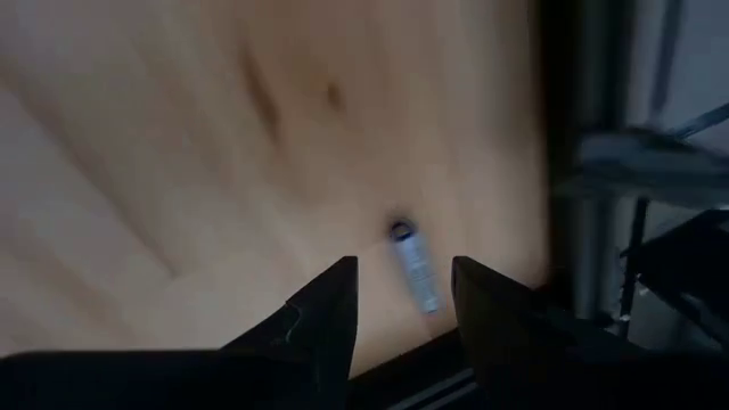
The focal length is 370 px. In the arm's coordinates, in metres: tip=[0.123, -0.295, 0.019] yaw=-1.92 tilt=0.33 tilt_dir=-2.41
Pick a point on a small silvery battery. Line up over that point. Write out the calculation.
Small silvery battery: at (416, 265)
Spot straight below the gripper: (375, 223)
Error right in the image ≈ 0.018 m
Error up in the image ≈ -0.022 m
Image right, in the arm's axes = (cos(yaw), sin(yaw)) = (cos(-1.92), sin(-1.92)) = (-0.342, -0.940)
Image up, in the arm's axes = (-sin(yaw), cos(yaw)) = (0.940, -0.342)
Move = error right · image right + error up · image up = 0.018 · (-0.342, -0.940) + (-0.022) · (0.940, -0.342) = (-0.027, -0.009) m
New position = tip + move = (0.123, -0.295) + (-0.027, -0.009) = (0.096, -0.304) m
Length of the move = √((-0.027)² + (-0.009)²) = 0.028 m
Lined up before moving (within 0.02 m)? 0.028 ≥ 0.02, so no
